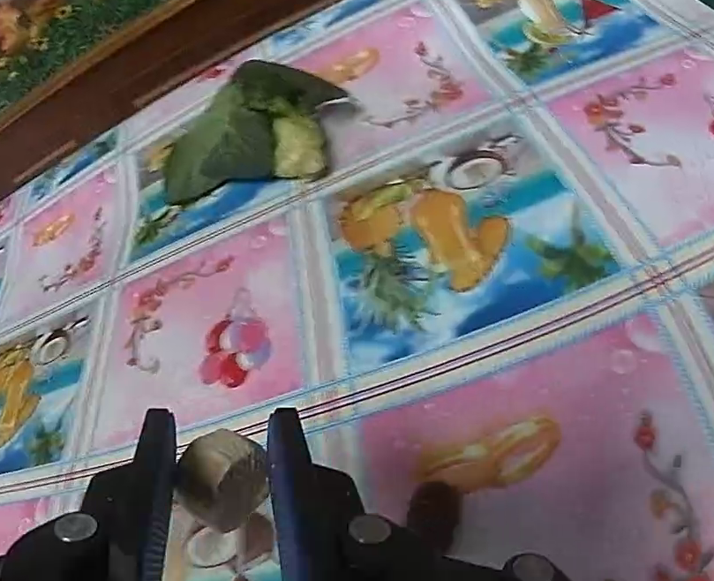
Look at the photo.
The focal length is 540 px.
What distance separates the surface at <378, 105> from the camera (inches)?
approx. 14.2 inches

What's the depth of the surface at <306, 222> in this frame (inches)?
approx. 12.2 inches

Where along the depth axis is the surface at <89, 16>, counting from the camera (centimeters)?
approx. 103.3 centimeters

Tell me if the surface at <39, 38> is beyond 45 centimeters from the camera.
yes

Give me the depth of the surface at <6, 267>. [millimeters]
approx. 438 millimeters

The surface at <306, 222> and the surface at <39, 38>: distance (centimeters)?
approx. 114.7 centimeters

